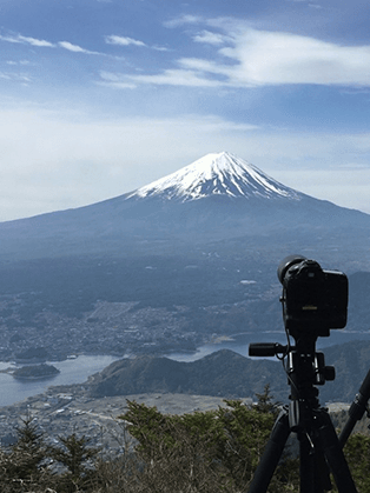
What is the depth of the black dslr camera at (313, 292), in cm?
222.3
